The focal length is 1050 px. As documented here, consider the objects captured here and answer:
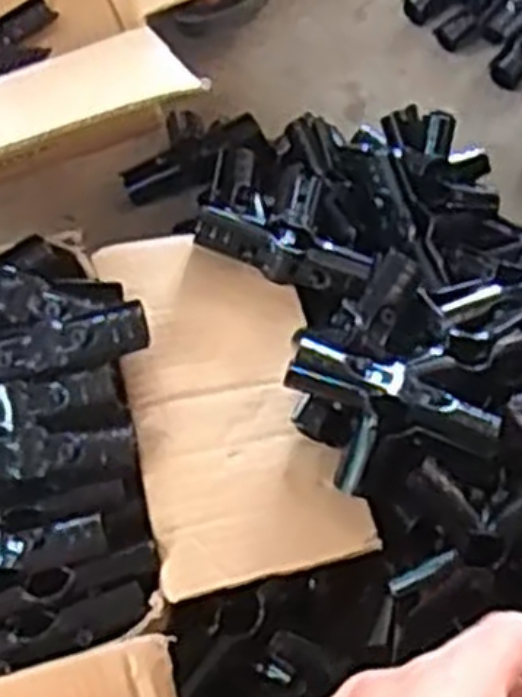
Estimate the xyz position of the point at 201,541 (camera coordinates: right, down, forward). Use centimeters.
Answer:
(-3.6, 11.9, 65.1)

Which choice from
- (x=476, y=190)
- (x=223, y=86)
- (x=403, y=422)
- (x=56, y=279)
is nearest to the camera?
(x=403, y=422)

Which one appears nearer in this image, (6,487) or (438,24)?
(6,487)

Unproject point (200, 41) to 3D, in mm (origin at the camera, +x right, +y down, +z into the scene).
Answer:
(-58, -294, 997)

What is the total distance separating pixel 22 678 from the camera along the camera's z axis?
62.8 centimetres

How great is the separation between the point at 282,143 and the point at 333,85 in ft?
0.443

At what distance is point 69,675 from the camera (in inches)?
24.85

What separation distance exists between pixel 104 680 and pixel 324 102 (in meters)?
0.596

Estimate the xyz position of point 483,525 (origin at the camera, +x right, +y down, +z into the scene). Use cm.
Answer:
(13.5, 10.7, 64.3)

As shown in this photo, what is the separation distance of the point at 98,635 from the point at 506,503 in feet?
0.850

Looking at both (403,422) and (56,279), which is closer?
(403,422)

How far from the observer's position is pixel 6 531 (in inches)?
25.18

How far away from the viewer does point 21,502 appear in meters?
0.657

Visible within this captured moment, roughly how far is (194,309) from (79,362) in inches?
3.94

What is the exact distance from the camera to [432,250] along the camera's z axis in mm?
782

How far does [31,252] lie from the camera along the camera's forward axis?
2.460 ft

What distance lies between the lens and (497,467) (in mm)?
664

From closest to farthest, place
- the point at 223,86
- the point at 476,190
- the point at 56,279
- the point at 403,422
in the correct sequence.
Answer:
1. the point at 403,422
2. the point at 56,279
3. the point at 476,190
4. the point at 223,86

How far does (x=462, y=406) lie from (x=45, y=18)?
1.979 feet

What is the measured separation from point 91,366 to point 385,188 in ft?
0.913

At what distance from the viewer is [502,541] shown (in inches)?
24.98

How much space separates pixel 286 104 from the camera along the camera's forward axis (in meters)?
1.000
